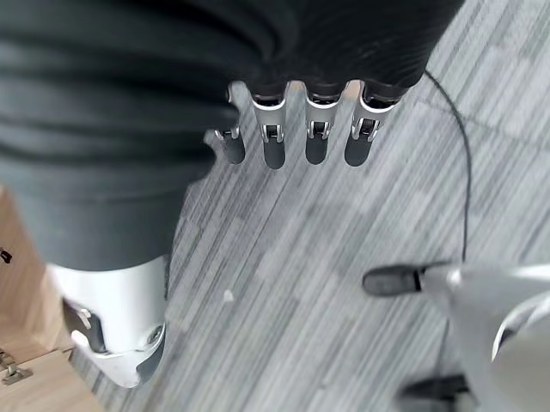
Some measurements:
Question: Depth of the spot at pixel <185, 324> minus depth of the spot at pixel <460, 188>?
Answer: 13.9 cm

Question: How much further away from here is the spot at pixel <288, 281> than the spot at pixel <119, 146>?
Answer: 57.9 cm

Question: Work out whether the spot at pixel <14, 261> or the spot at pixel <455, 62> is the more distant one.
Answer: The spot at pixel <14, 261>

Question: Distance of the spot at pixel <449, 93> from the lens?
Answer: 55.6 cm

